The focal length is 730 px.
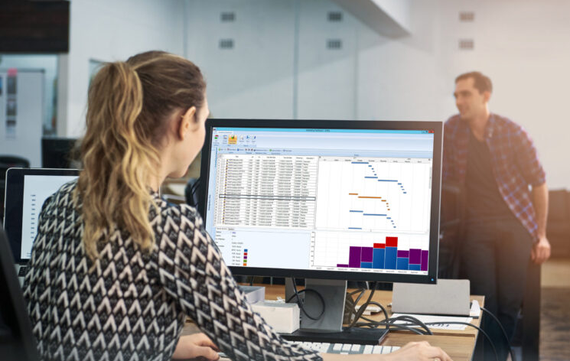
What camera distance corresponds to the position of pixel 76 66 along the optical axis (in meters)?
6.96

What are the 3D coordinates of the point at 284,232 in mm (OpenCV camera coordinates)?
(-2, 116, 1634)

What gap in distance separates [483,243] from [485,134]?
593 mm

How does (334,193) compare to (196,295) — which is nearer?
(196,295)

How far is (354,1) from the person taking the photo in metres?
6.20

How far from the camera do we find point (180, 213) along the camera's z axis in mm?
1129

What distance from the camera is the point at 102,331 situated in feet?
3.68

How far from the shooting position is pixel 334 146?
1630 mm

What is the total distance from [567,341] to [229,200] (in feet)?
13.1

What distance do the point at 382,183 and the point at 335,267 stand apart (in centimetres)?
21

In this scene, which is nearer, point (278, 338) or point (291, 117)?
point (278, 338)

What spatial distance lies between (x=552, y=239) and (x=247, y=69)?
4.81 m

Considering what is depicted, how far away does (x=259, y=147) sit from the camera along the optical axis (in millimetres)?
1668

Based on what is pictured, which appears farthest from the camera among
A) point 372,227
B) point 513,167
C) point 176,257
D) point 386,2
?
point 386,2

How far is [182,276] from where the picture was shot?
1110 millimetres

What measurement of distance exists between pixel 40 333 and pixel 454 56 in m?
6.98

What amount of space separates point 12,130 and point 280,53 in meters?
2.91

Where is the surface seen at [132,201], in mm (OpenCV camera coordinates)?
(-229, 32, 1098)

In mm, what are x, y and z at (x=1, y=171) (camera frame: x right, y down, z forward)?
(-1836, -57, 4714)

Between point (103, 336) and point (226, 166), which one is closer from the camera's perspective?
point (103, 336)

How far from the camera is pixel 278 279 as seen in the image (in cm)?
226

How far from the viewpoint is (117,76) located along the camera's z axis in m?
1.16

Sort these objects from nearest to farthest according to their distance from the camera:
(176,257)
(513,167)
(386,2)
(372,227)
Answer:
(176,257) < (372,227) < (513,167) < (386,2)
